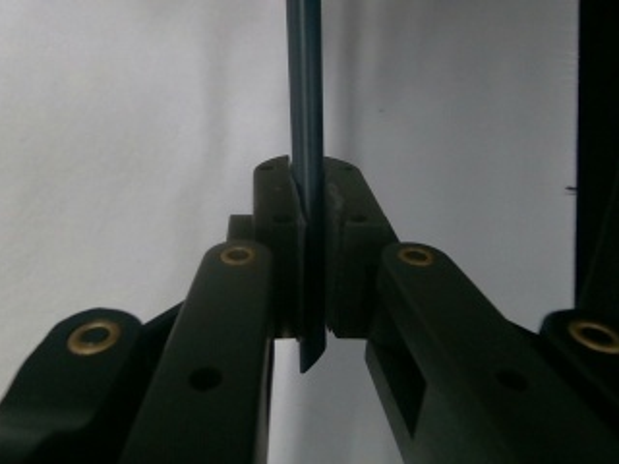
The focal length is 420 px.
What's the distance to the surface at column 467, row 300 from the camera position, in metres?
That's 0.071 m.

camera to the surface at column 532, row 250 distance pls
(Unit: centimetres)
The camera is 14.5 cm from the surface at column 532, row 250.

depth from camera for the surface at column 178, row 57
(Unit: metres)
About 0.158 m from the camera.

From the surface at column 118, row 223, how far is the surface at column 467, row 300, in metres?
About 0.116 m apart.

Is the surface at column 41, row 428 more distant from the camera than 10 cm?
No

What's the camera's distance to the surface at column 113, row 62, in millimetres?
Around 156 mm.

